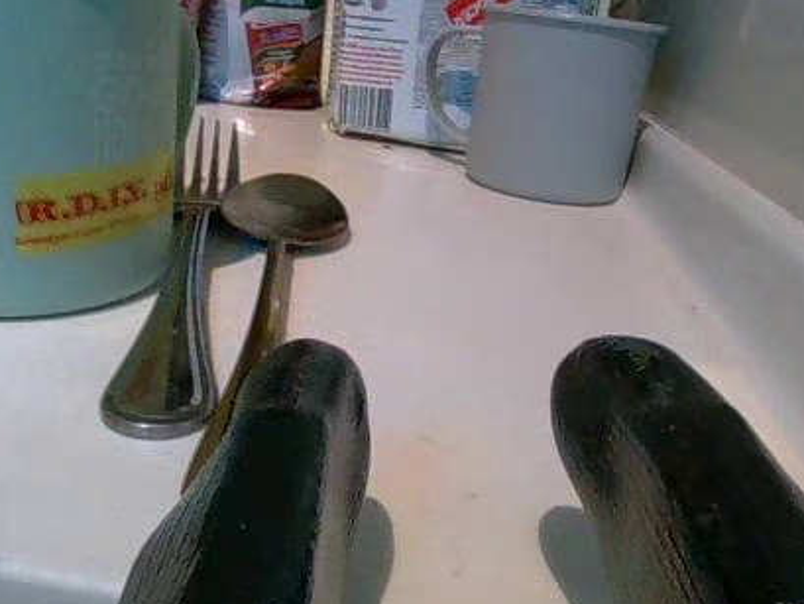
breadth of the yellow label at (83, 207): 1.6 cm
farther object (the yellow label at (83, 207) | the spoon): The spoon
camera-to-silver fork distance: 15.1 cm
